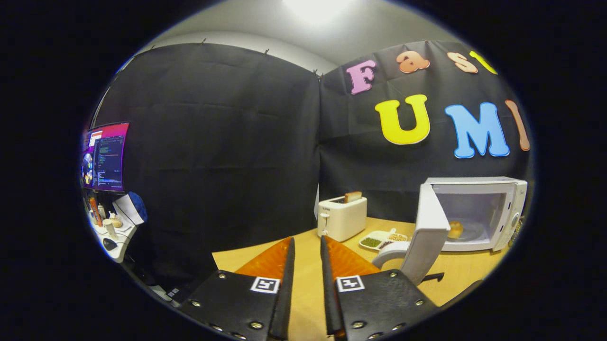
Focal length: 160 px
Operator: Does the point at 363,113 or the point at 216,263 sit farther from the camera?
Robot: the point at 363,113
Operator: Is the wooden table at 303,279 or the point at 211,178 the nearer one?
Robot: the wooden table at 303,279
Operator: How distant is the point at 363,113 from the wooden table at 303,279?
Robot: around 0.944 metres
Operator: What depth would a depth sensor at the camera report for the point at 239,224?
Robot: around 0.712 metres
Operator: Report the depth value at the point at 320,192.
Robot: around 1.054 metres
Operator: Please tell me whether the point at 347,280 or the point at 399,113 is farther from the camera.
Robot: the point at 399,113
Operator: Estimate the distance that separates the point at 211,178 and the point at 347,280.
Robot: around 0.749 metres
